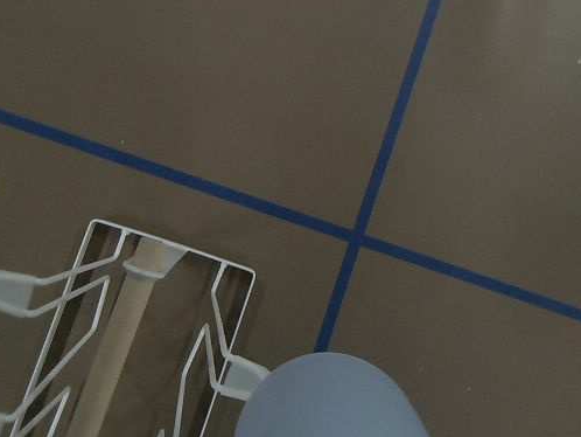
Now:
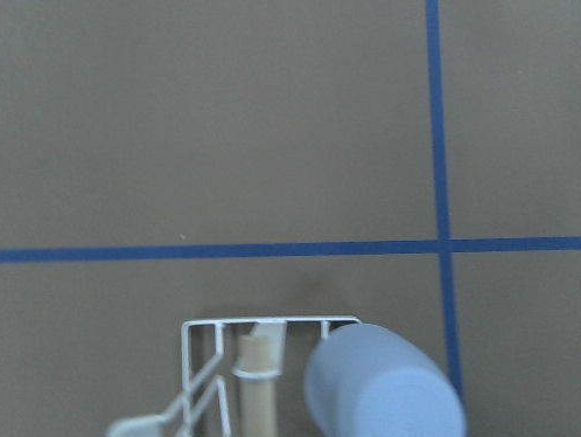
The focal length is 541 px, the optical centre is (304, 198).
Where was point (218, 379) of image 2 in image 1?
[106, 278]
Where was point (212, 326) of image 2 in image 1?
[118, 231]
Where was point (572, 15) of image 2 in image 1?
[541, 82]
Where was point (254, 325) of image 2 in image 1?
[158, 241]
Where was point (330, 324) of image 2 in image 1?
[229, 268]
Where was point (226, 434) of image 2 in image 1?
[93, 328]
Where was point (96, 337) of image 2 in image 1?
[3, 200]
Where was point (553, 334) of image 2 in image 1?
[417, 348]
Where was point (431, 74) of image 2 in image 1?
[403, 82]
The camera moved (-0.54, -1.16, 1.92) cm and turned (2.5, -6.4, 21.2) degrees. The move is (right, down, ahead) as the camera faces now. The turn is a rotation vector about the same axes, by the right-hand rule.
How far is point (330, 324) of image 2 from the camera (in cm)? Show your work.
In image 1: (229, 268)
Lens distortion: small
Corrected for the turn = (229, 268) rotated by (-2.5, 6.4, -21.2) degrees = (323, 303)
Disparity in y = 303 − 324 = -21 px
Pixels from centre = 303 − 198 = 105 px
Depth = (focal length × move down − pixels from centre × move ahead) / disparity = (541 × (-1.16) − 105 × 1.92) / (-21) = (-627.56 − 201.6) / (-21) = -829.16 / (-21) = 39.5 cm
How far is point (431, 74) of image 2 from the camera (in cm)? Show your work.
In image 1: (403, 82)
Lens distortion: small
Corrected for the turn = (403, 82) rotated by (-2.5, 6.4, -21.2) degrees = (419, 64)
Disparity in x = 419 − 431 = -12 px
Pixels from centre = 419 − 304 = 115 px
Depth = (focal length × move right − pixels from centre × move ahead) / disparity = (541 × (-0.54) − 115 × 1.92) / (-12) = (-292.14 − 220.8) / (-12) = -512.94 / (-12) = 42.7 cm
